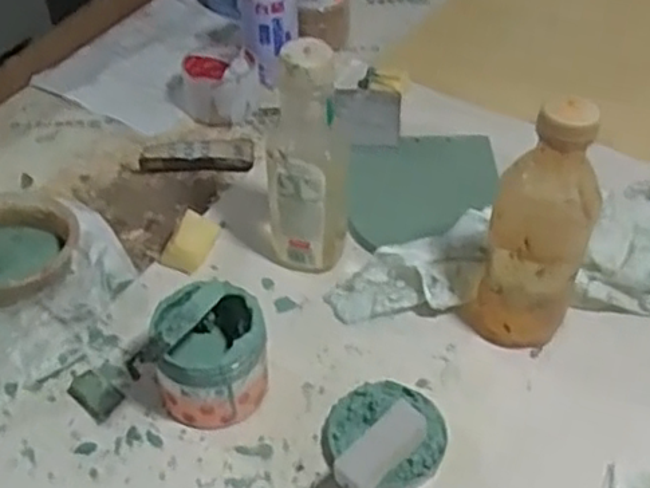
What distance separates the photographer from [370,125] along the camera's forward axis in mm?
836

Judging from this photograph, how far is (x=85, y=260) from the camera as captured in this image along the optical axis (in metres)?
0.755

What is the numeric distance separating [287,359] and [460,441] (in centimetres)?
14.7

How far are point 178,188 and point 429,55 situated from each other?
32.8cm

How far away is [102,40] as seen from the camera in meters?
1.025

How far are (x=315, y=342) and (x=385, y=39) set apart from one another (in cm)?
52.2

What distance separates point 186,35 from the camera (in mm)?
1034

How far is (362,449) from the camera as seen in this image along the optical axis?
56.6 centimetres

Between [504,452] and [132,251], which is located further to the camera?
[132,251]

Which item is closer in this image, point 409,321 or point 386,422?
point 386,422

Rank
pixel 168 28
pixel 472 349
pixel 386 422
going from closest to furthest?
pixel 386 422 < pixel 472 349 < pixel 168 28

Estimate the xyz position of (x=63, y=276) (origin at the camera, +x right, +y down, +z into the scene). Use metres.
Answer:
(-0.228, 0.029, 0.739)

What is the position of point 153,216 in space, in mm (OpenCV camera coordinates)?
(-166, -27, 821)

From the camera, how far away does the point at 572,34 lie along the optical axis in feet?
3.258

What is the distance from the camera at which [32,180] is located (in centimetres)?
85.8

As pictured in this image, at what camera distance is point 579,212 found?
0.578 meters

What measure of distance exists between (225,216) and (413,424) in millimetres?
294

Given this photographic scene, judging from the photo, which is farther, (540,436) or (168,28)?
(168,28)

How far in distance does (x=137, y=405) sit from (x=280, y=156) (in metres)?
0.220

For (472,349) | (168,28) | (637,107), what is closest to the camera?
(472,349)

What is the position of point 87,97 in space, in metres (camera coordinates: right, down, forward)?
(-0.265, -0.164, 0.949)

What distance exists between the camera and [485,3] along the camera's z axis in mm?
1055

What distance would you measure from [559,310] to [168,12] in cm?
66.9
